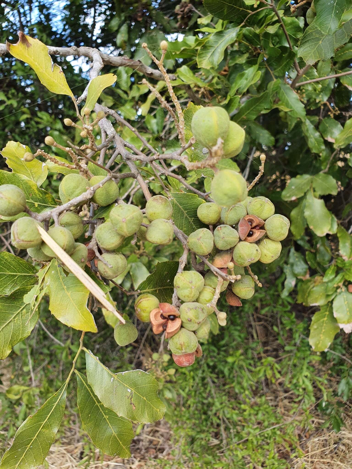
> the unripe green seed pod at (210, 125) how wide
Answer in centimetres. Roughly is fine. Digits only.
2
> Is the green leaf at (103, 422) more than 1.3 cm wide, edge to edge? Answer yes or no.
Yes.
> Can you estimate how long the yellowing leaf at (40, 63) is? Answer in centimetres. Roughly is fine. Digits only.
6
> Please estimate the real-world length of the dry grass blade at (79, 273), taking its longest visible dimension. Answer in centimetres. Roughly is fine. Digits only.
6
> What's the range from the camera to the unripe green seed pod at (210, 125)? Answer in centimetres. Roughly is fine. Digits only.
19
